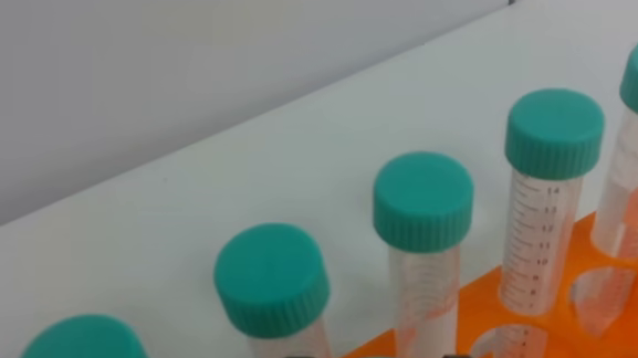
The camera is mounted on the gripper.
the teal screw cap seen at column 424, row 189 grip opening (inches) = 0.8
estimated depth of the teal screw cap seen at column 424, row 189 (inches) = 5.6
